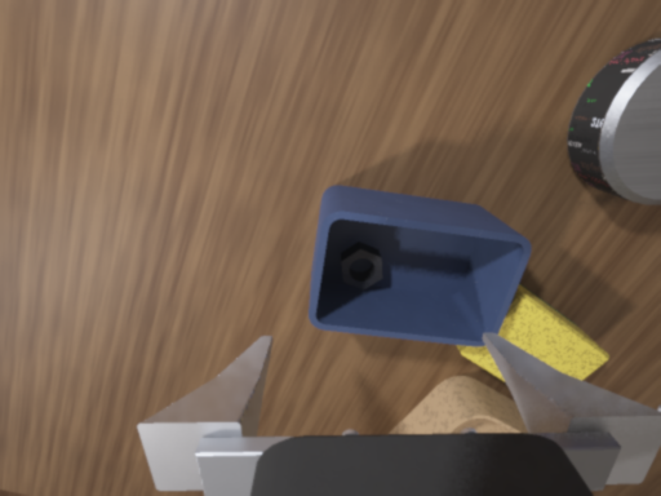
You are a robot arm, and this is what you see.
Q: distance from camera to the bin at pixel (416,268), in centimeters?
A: 24.3 centimeters
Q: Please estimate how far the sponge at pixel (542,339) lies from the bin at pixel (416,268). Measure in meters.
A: 0.090 meters
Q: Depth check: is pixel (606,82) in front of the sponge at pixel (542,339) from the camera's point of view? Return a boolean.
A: true
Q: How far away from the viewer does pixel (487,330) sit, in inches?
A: 8.2 inches
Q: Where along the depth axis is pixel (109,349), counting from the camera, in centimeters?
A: 26.9 centimeters
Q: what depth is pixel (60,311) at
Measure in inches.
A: 10.1 inches
